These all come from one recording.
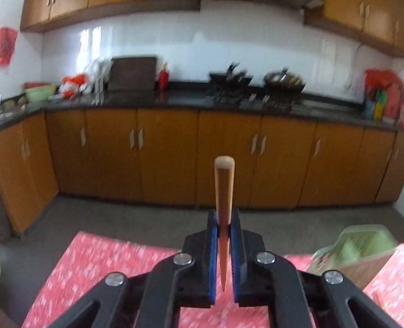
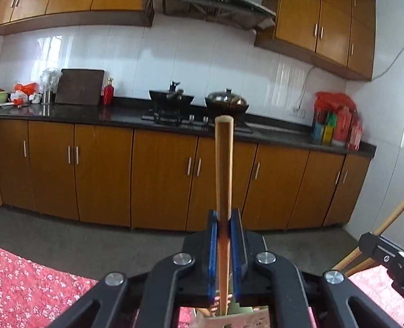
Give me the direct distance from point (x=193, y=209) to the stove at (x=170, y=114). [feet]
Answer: 2.1 feet.
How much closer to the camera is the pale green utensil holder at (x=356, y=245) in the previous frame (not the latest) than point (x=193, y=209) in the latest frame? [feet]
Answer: 3.8 feet.
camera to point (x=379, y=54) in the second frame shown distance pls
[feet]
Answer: 4.5 feet.
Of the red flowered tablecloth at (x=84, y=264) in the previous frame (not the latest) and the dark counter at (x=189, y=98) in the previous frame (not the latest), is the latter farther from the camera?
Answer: Yes.
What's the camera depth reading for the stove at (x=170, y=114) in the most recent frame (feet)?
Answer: 4.7 feet.
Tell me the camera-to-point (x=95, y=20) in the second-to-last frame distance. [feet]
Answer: 4.9 feet.
